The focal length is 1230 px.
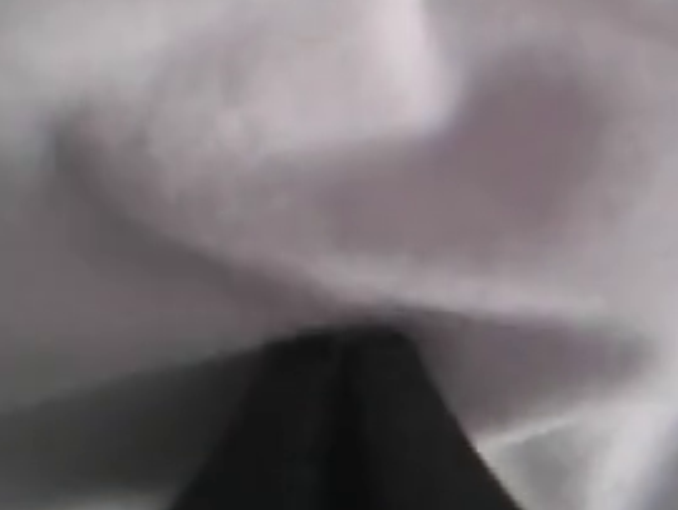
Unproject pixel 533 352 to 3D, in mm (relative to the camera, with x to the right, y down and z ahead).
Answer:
(20, 10, 130)

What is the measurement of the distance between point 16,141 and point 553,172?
53 mm

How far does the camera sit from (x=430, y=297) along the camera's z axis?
121 millimetres

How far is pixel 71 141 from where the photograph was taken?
101mm

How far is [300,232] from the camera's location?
0.370 feet

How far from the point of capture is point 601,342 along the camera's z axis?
131 mm

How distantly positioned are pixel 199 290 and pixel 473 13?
0.04 meters

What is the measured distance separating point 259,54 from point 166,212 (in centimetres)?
1.6

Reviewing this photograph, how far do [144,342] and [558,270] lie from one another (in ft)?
0.14

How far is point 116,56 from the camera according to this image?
0.326 feet

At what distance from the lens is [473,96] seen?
4.73 inches

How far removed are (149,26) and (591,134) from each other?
48 millimetres

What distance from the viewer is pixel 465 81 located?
0.391 ft

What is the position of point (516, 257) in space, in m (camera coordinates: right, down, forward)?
(0.017, 0.000, 0.123)

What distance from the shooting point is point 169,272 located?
4.29 inches

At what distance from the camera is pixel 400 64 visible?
4.44 inches

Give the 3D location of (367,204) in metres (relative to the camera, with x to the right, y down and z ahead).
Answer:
(0.003, -0.005, 0.116)
